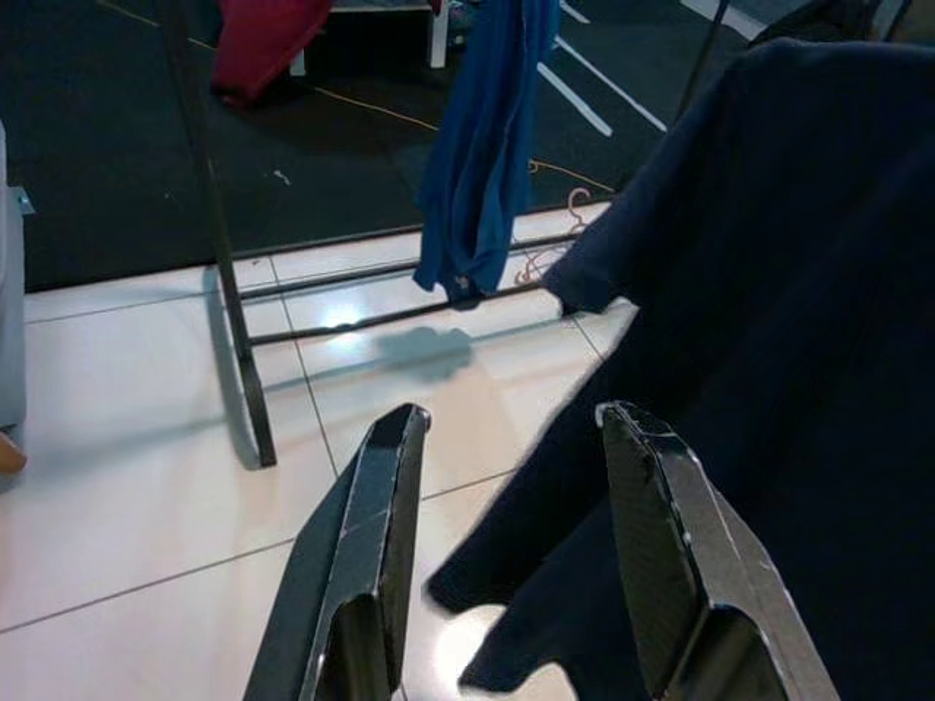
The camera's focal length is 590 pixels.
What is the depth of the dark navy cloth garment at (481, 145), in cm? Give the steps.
Actual size ≈ 13.4 cm
Edges: (438, 136), (530, 155)
Size in pixels = sqrt((530 - 438)^2 + (155 - 136)^2) = 94 px
Distance from the camera = focal length * actual size / size in pixels = 590 * 13.4 / 94 = 84.1 cm
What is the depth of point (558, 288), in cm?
31.9
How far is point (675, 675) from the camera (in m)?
0.07
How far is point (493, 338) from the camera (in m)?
1.11
